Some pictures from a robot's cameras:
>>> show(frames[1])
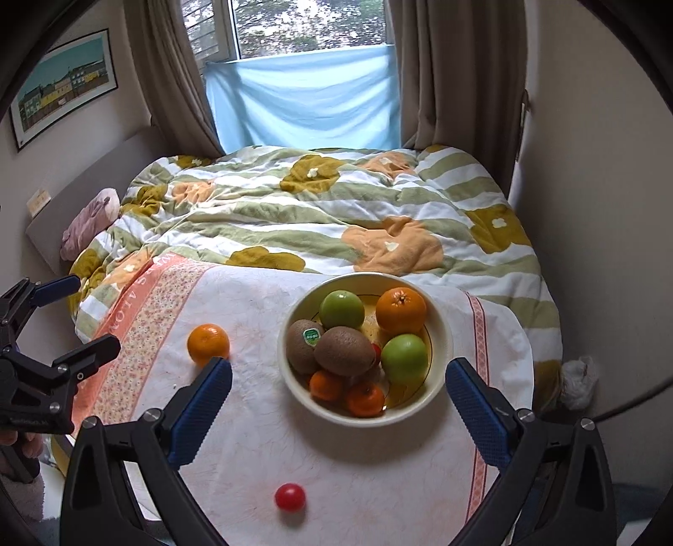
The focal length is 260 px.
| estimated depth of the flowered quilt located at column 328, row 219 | 78 cm |
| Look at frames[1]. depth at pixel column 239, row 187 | 96 cm |
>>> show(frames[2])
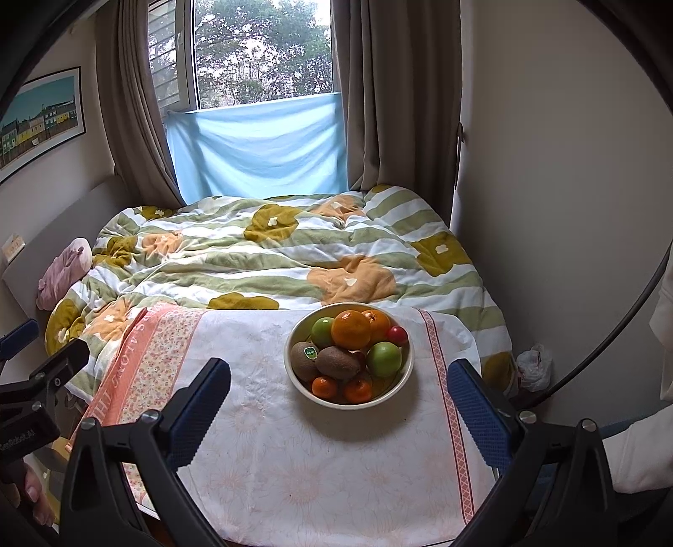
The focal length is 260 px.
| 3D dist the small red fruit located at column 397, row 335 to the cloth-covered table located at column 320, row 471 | 23 cm |
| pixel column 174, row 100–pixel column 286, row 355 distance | 174 cm |
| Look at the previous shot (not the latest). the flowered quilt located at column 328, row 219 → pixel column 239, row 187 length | 47 cm |
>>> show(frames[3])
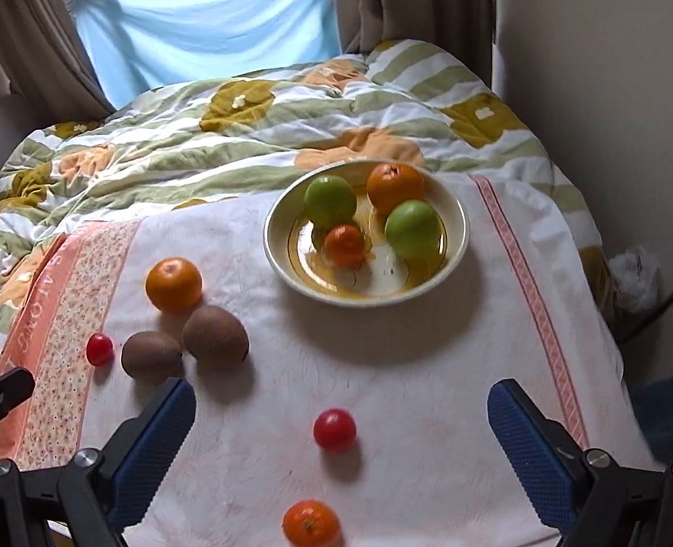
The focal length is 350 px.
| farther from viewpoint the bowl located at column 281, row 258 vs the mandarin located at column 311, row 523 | The bowl |
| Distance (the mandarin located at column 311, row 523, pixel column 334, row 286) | 20 cm |
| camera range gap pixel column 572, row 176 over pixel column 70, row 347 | 52 cm |
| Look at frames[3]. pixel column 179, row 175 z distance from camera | 82 cm |
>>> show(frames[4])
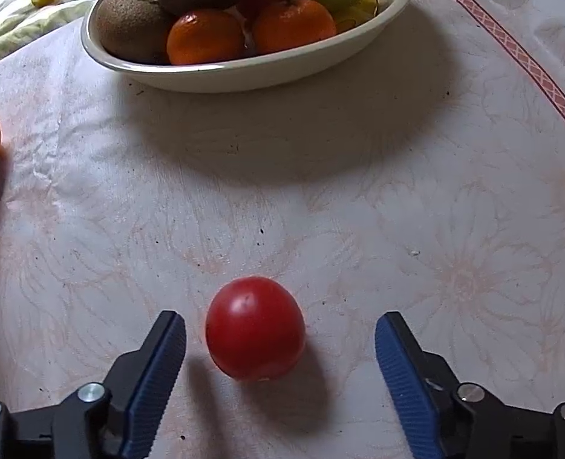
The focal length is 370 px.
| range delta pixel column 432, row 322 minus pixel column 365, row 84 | -5 cm |
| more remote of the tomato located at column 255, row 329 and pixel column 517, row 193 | Pixel column 517, row 193 |
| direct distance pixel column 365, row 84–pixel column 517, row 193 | 9 cm |
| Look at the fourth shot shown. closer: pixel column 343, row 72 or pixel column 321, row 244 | Pixel column 321, row 244 |
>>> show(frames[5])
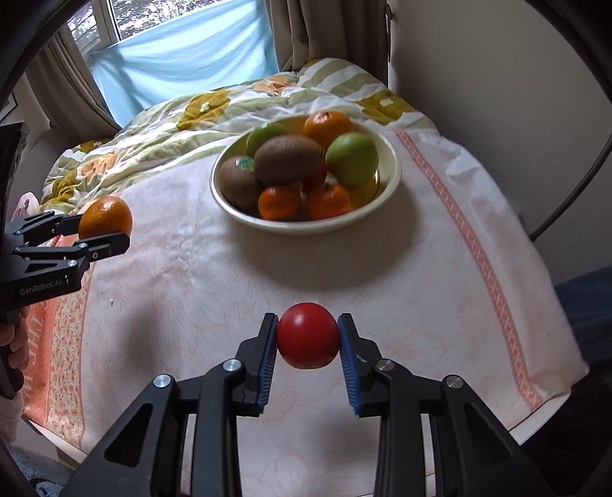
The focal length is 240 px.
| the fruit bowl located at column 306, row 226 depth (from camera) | 17 cm |
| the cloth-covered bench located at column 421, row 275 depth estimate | 18 cm |
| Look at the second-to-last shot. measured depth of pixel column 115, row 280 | 14 cm |
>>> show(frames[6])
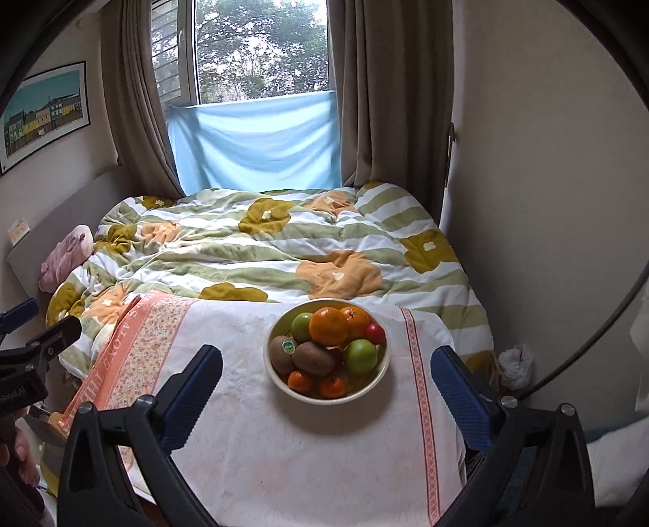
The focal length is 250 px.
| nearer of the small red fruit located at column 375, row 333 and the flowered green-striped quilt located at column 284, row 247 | The small red fruit |
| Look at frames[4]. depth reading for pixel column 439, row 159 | 15 cm |
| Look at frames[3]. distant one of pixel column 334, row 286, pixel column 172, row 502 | Pixel column 334, row 286 |
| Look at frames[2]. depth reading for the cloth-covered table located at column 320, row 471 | 27 cm |
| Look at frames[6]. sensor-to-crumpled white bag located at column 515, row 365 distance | 58 cm |
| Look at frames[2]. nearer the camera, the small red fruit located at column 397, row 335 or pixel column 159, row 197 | The small red fruit located at column 397, row 335 |
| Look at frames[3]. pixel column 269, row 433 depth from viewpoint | 25 cm |
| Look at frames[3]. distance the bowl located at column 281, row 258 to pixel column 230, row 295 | 6 cm |
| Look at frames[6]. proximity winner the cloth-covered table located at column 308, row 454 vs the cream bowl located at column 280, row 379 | The cloth-covered table |
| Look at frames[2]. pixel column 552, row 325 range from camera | 60 cm |
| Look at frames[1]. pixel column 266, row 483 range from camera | 21 cm |
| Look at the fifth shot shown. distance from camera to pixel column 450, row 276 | 18 cm |
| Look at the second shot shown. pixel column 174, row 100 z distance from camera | 106 cm |
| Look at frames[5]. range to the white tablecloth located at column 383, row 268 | 19 cm |
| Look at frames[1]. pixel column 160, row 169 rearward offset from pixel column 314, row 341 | 78 cm |
